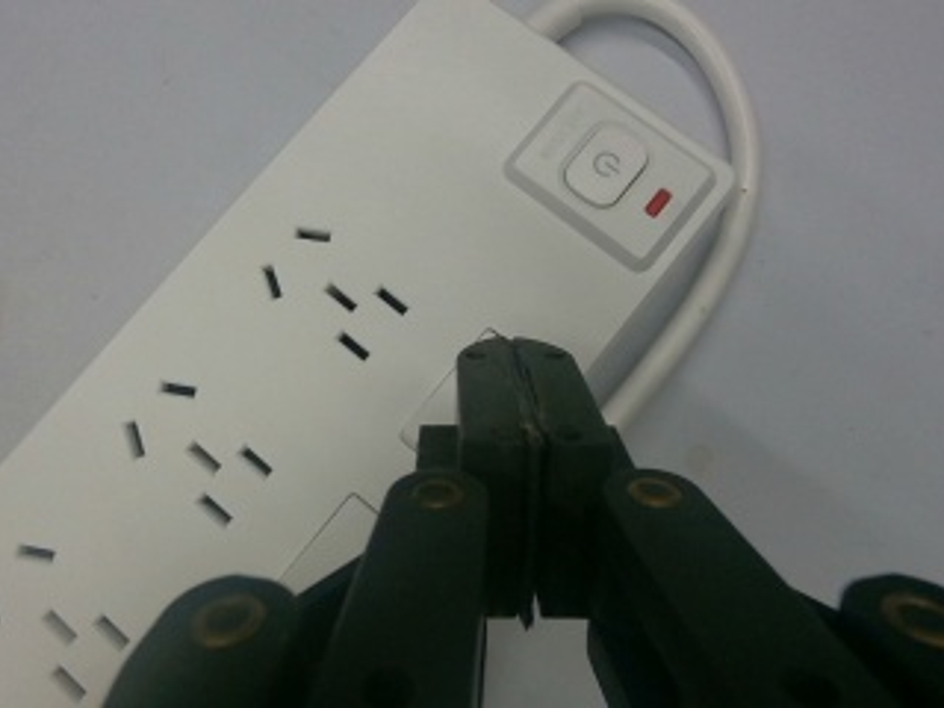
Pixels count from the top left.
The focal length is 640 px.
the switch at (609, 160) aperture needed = 1.3 cm
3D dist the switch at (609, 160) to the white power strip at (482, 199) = 2.8 cm
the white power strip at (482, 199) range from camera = 14.1 cm
